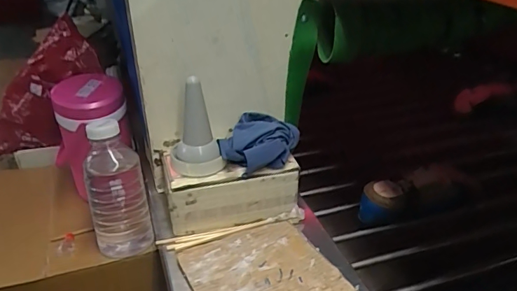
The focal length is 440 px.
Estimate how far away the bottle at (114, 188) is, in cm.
70.6
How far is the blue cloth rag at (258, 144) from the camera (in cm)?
65.5
